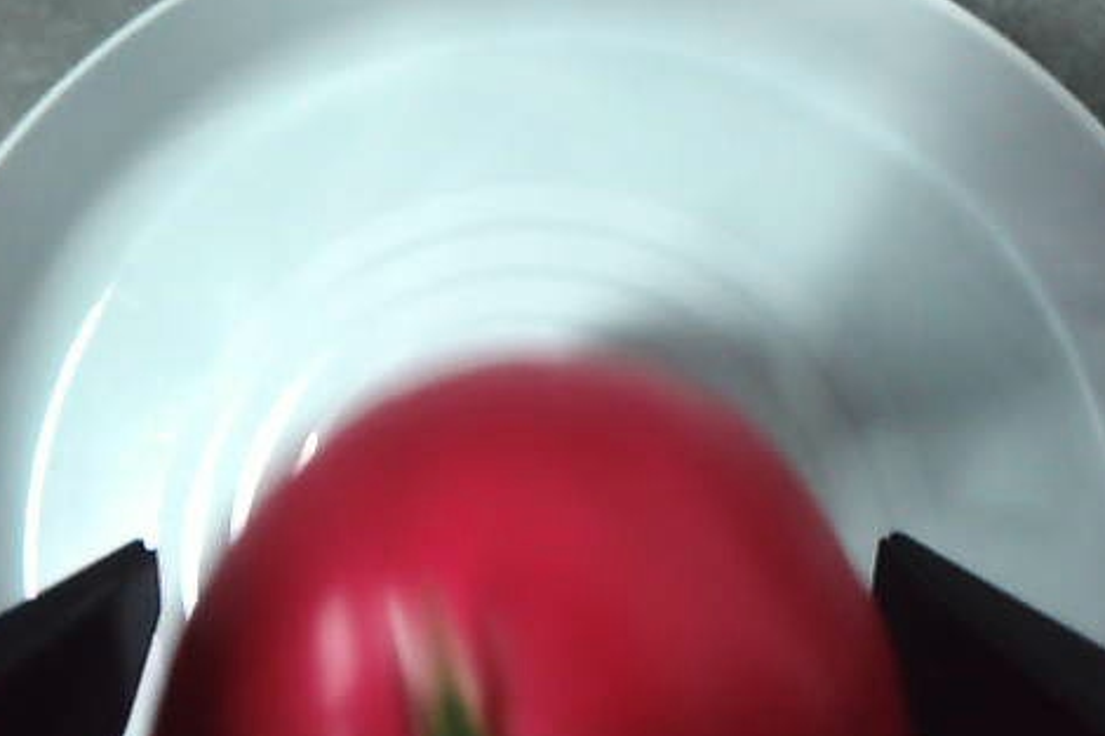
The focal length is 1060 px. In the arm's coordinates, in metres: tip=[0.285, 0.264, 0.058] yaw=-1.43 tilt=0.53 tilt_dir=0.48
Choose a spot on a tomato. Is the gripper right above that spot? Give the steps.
Tomato: at (544, 626)
Spot straight below the gripper: (523, 571)
Error right in the image ≈ 0.008 m
Error up in the image ≈ 0.000 m
Image right, in the arm's axes = (cos(yaw), sin(yaw)) = (cos(-1.43), sin(-1.43)) = (0.140, -0.990)
Image up, in the arm's axes = (-sin(yaw), cos(yaw)) = (0.990, 0.140)
Move = error right * image right + error up * image up = 0.008 * (0.140, -0.990) + 0.000 * (0.990, 0.140) = (0.001, -0.008) m
Goal = tip + move = (0.285, 0.264) + (0.001, -0.008) = (0.286, 0.256) m
Length of the move = sqrt(0.001^2 + (-0.008)^2) = 0.008 m
Lined up (within 0.02 m)? 0.008 < 0.02, so yes
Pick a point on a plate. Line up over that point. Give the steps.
Plate: at (520, 106)
Spot straight below the gripper: (523, 571)
Error right in the image ≈ -0.005 m
Error up in the image ≈ 0.063 m
Image right, in the arm's axes = (cos(yaw), sin(yaw)) = (cos(-1.43), sin(-1.43)) = (0.140, -0.990)
Image up, in the arm's axes = (-sin(yaw), cos(yaw)) = (0.990, 0.140)
Move = error right * image right + error up * image up = -0.005 * (0.140, -0.990) + 0.063 * (0.990, 0.140) = (0.062, 0.014) m
Goal = tip + move = (0.285, 0.264) + (0.062, 0.014) = (0.347, 0.278) m
Length of the move = sqrt(0.062^2 + 0.014^2) = 0.064 m
Already lined up (within 0.02 m)? 0.064 >= 0.02, so no
